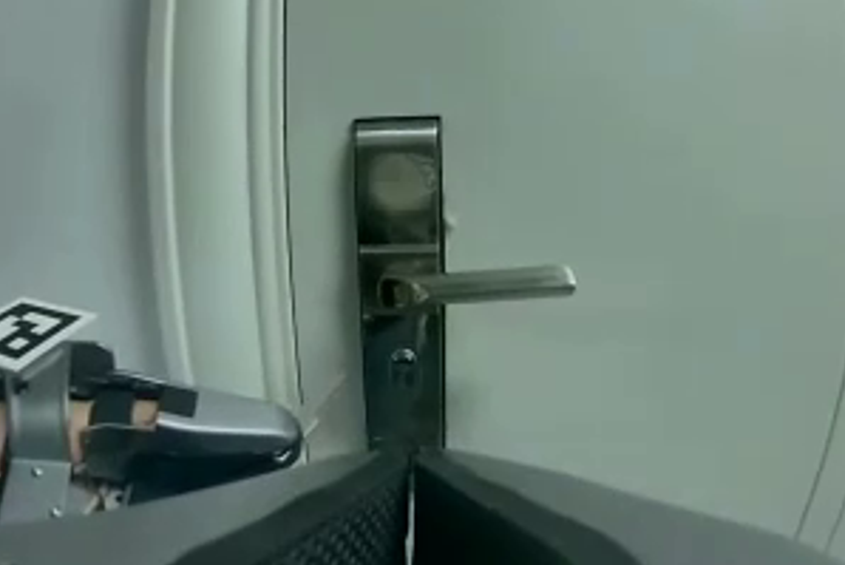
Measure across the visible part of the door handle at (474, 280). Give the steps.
Real size ≈ 16.4 cm
Edges: (357, 285), (573, 276)
Size in pixels = √((573 − 357)² + (285 − 276)²) = 216 px
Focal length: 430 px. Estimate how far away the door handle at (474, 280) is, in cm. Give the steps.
Distance = focal length × real size ÷ size in pixels = 430 × 16.4 ÷ 216 = 32.6 cm
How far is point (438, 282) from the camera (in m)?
0.31
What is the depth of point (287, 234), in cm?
34.9
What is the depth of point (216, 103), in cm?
32.5
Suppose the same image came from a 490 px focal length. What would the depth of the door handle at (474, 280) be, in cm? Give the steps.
Distance = focal length × real size ÷ size in pixels = 490 × 16.4 ÷ 216 = 37.2 cm
